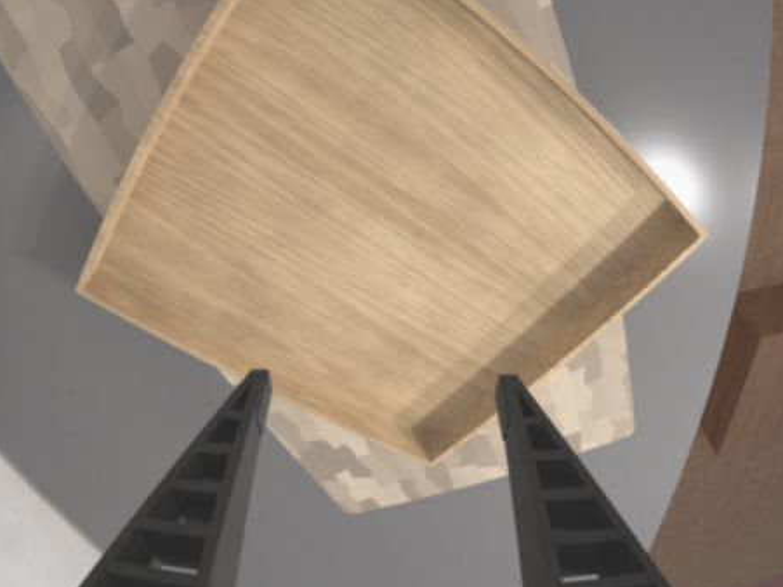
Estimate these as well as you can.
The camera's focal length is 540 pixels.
- point (252, 511) left or right of hand: left
- point (662, 155) L/R of the fingertips: right
- the tray at (377, 195) distance from fingertips (mm): 186
